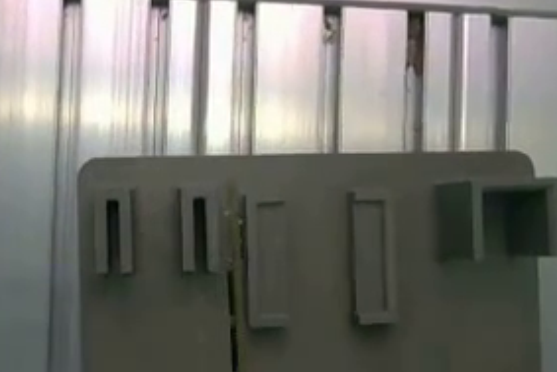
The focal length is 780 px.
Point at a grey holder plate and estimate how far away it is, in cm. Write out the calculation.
Location: (392, 282)
Opposite edges: (84, 360), (538, 352)
Span in the image = √((538 - 84)² + (360 - 352)²) = 454 px
Actual span ≈ 20.4 cm
Depth = focal length · actual span / span in the image = 780 · 20.4 / 454 = 35.0 cm
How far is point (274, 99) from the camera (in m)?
0.357
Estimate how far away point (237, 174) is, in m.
0.345
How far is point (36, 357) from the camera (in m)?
0.347
